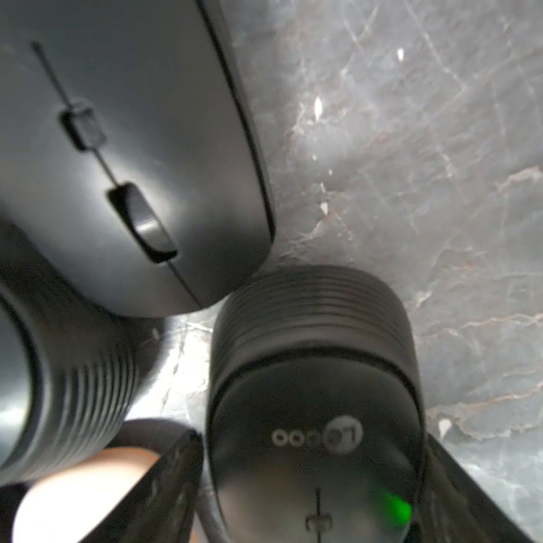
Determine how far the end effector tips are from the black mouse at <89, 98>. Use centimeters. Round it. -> 10
